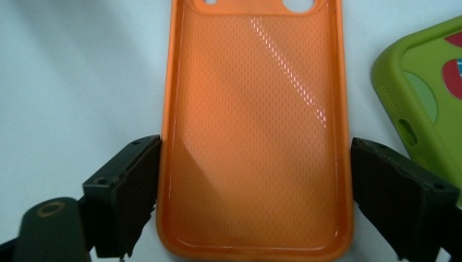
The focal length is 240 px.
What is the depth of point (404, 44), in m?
0.097
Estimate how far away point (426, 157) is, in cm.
9.4
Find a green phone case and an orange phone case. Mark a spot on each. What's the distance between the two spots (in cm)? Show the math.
Green phone case: at (425, 93), depth: about 9.5 cm
Orange phone case: at (256, 82), depth: about 9.3 cm
Difference across the image: about 6.9 cm
Depth difference = 9.5 - 9.3 = 0.2 cm
Total distance = sqrt(difference across the image^2 + depth difference^2) = sqrt(6.9^2 + 0.2^2) = 6.9 cm
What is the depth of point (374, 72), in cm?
10.5
